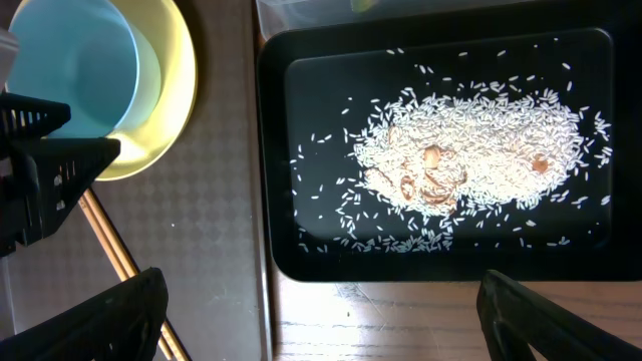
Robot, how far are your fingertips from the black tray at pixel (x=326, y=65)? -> Approx. 21.6 centimetres
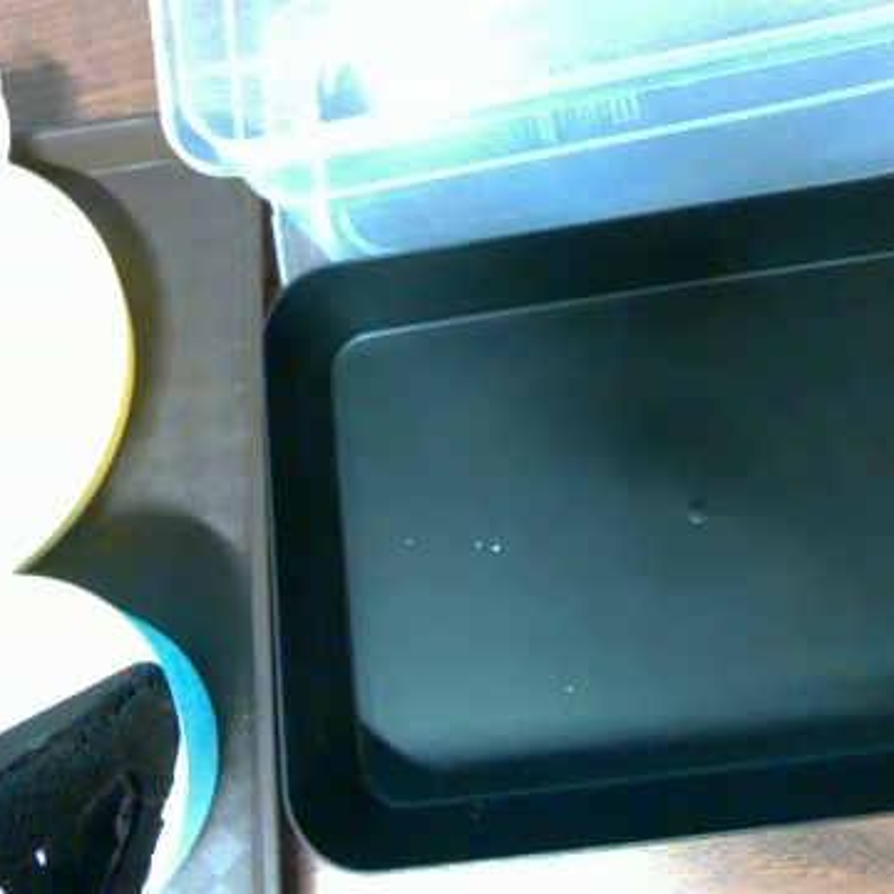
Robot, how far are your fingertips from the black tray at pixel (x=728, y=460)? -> Approx. 19.8 centimetres
